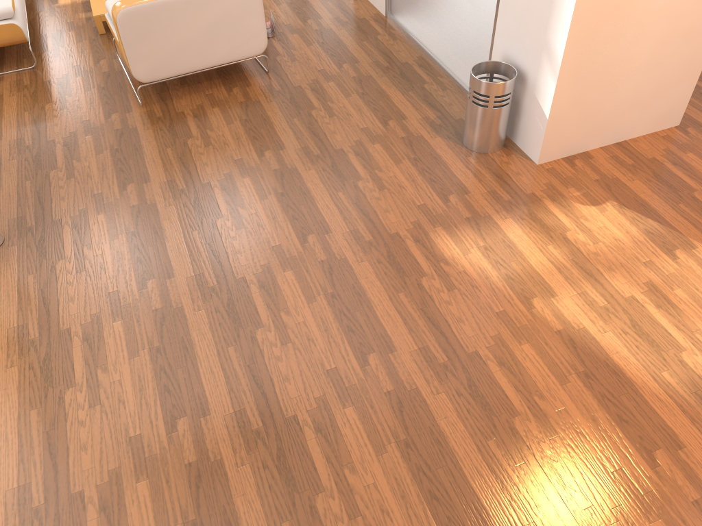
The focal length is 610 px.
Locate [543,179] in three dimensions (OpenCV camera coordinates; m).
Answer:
(1.06, -0.46, 3.35)

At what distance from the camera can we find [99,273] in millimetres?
2939

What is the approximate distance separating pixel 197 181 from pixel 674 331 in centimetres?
251

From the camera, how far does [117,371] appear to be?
8.32 feet

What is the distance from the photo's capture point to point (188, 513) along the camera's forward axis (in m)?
2.11

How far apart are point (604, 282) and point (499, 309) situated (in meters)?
0.53

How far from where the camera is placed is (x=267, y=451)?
227 cm

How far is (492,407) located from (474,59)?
92.1 inches

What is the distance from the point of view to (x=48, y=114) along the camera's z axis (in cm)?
397

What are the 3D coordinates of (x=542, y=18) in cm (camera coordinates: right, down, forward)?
(96, -122, 304)

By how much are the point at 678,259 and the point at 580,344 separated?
766mm

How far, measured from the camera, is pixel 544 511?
2080 mm

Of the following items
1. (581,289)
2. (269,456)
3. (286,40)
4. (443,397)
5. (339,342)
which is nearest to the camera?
(269,456)

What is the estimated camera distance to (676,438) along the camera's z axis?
2.26m

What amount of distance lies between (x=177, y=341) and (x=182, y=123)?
1.75 meters

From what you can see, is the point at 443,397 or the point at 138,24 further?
the point at 138,24

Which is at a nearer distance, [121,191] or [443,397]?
[443,397]

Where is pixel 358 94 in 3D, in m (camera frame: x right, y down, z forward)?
(0.05, -1.12, 4.04)

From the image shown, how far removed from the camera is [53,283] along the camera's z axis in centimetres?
290

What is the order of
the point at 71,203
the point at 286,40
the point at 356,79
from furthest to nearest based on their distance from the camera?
1. the point at 286,40
2. the point at 356,79
3. the point at 71,203

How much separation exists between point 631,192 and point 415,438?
1898mm

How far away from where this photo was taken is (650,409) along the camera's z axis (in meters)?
2.34

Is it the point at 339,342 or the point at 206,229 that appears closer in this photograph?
the point at 339,342
